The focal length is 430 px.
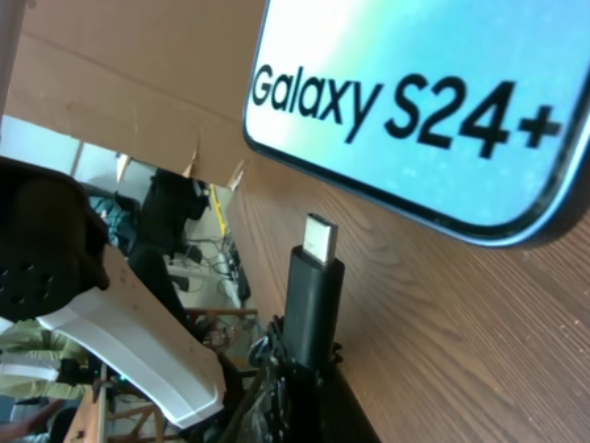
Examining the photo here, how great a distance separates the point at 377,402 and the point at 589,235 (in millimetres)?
260

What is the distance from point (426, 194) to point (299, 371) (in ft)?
0.144

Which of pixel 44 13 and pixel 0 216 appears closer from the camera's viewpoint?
pixel 0 216

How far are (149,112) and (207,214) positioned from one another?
2837mm

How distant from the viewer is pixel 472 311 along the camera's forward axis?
1.225 feet

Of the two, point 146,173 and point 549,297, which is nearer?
point 549,297

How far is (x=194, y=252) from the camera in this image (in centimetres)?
335.2

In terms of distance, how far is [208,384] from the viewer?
40.4cm

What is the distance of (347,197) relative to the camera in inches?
22.99

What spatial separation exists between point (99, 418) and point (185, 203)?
2.282m

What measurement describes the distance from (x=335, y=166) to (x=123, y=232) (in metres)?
3.435

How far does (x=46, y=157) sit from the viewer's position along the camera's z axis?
10.418 ft

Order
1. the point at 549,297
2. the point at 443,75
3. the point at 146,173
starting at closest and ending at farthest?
the point at 443,75 < the point at 549,297 < the point at 146,173

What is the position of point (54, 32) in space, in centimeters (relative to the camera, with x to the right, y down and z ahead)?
(-38.4, -30.3, 69.7)

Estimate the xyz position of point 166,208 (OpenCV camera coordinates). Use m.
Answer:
(-1.031, -0.101, 3.494)

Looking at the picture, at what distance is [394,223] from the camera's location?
48.9 centimetres

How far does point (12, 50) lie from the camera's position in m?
0.226

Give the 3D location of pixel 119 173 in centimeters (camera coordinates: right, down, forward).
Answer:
(-137.9, -37.8, 341.8)

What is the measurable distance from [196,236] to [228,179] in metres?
2.736

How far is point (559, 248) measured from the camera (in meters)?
0.322

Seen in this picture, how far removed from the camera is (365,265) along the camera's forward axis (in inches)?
20.23

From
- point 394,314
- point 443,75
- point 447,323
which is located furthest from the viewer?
point 394,314

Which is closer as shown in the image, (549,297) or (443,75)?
(443,75)
